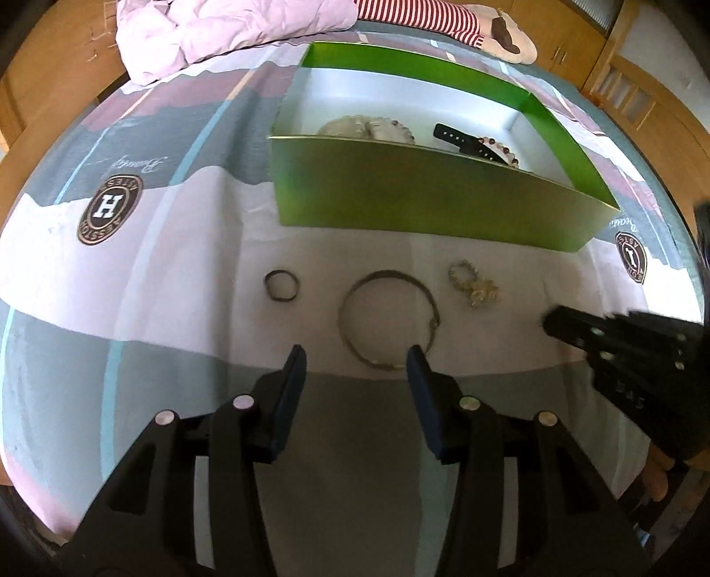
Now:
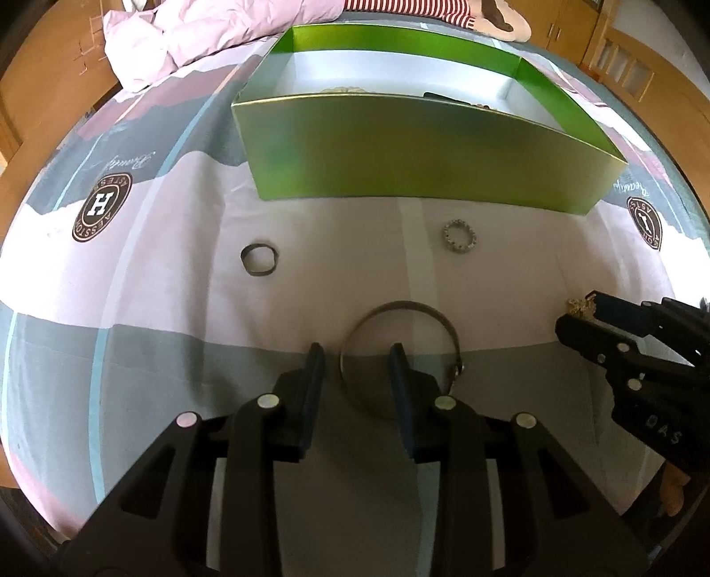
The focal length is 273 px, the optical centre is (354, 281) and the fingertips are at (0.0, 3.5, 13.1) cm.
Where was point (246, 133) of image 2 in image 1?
[276, 163]
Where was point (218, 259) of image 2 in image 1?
[239, 282]
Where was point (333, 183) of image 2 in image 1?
[352, 217]
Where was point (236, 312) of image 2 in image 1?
[258, 336]
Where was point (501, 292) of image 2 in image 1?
[496, 326]
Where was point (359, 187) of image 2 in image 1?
[375, 222]
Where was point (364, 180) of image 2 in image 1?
[381, 217]
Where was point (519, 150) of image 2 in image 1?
[521, 198]
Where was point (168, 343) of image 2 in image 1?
[192, 363]
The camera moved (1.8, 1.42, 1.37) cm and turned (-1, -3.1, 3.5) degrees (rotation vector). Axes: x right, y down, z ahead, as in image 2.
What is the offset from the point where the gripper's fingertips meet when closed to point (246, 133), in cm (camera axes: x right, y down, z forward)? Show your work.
Same point in image 1: (276, 163)
Lens distortion: too large to triangulate
Depth ≈ 11.5 cm
Right of the camera ≈ -5.4 cm
Down from the camera ≈ -7.4 cm
Offset = (right, down, depth) - fingertips = (-5.4, -7.4, 11.5) - (0.0, 3.5, 13.1) = (-5.4, -10.9, -1.6) cm
Would closing now pinch that exact spot? no
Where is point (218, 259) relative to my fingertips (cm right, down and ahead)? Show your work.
Same point in image 1: (239, 282)
Lens distortion: too large to triangulate
Depth ≈ 14.3 cm
Right of the camera ≈ -7.8 cm
Down from the camera ≈ -1.3 cm
Offset = (right, down, depth) - fingertips = (-7.8, -1.3, 14.3) - (0.0, 3.5, 13.1) = (-7.8, -4.8, 1.2) cm
Would closing now pinch that exact spot? no
